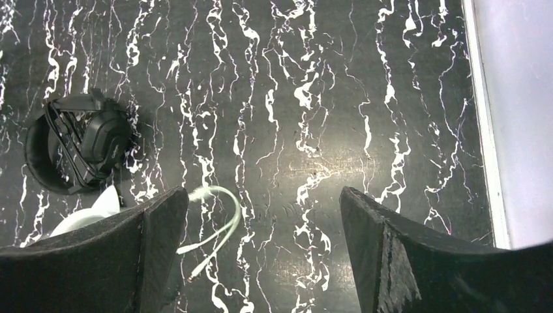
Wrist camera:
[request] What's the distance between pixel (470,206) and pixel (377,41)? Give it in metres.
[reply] approximately 0.267m
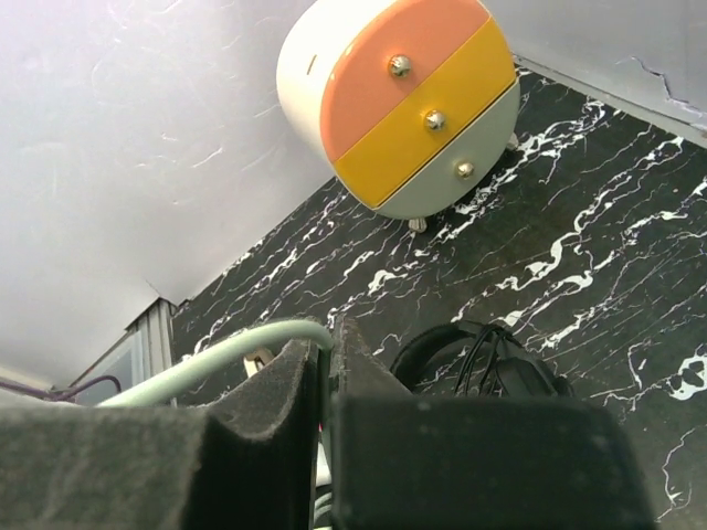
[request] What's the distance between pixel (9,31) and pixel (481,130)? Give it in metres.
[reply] approximately 0.591m
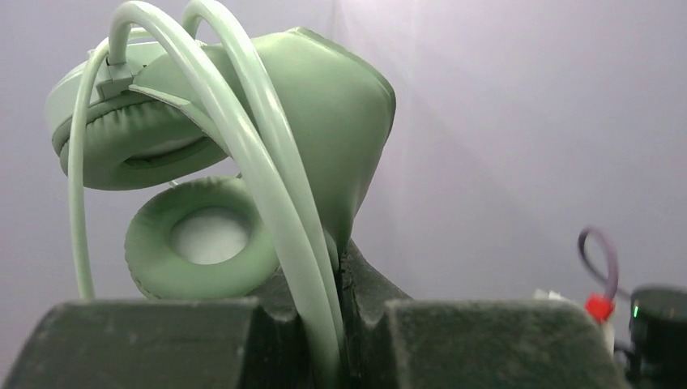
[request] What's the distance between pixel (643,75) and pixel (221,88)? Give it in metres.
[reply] approximately 0.679m
